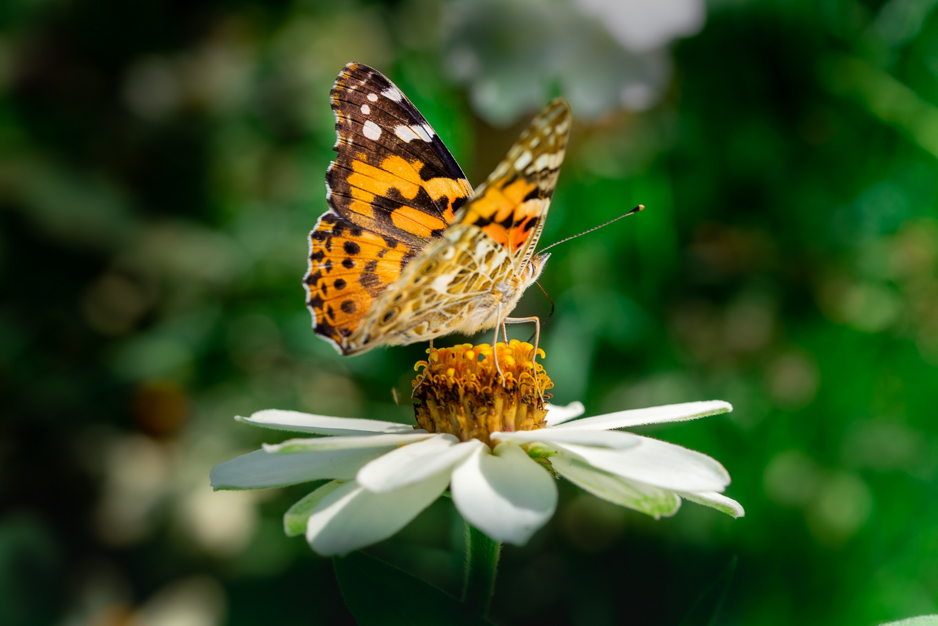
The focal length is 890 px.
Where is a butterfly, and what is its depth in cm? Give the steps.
Position in the image: (424, 224)
Edges: (334, 345), (556, 99)
Size in pixels = √((556 − 334)² + (345 − 99)²) = 331 px
Actual size ≈ 4.0 cm
Depth = focal length × actual size ÷ size in pixels = 890 × 4.0 ÷ 331 = 10.8 cm
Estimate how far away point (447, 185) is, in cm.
11.5
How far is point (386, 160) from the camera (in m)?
0.113
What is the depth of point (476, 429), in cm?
10.0
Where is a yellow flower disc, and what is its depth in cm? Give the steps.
Position in the image: (481, 390)
Edges: (414, 395), (552, 385)
Size in pixels = √((552 − 414)² + (395 − 385)²) = 138 px
Actual size ≈ 1.6 cm
Depth = focal length × actual size ÷ size in pixels = 890 × 1.6 ÷ 138 = 10.3 cm
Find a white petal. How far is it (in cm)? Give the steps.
Position in the image: (321, 423)
Edges: (234, 418), (413, 429)
Size in pixels = √((413 − 234)² + (429 − 418)²) = 179 px
Actual size ≈ 2.0 cm
Depth = focal length × actual size ÷ size in pixels = 890 × 2.0 ÷ 179 = 9.9 cm
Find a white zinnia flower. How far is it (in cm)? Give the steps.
Position in the image: (473, 457)
Edges: (211, 472), (710, 457)
Size in pixels = √((710 − 211)² + (472 − 457)²) = 499 px
Actual size ≈ 5.0 cm
Depth = focal length × actual size ÷ size in pixels = 890 × 5.0 ÷ 499 = 8.9 cm
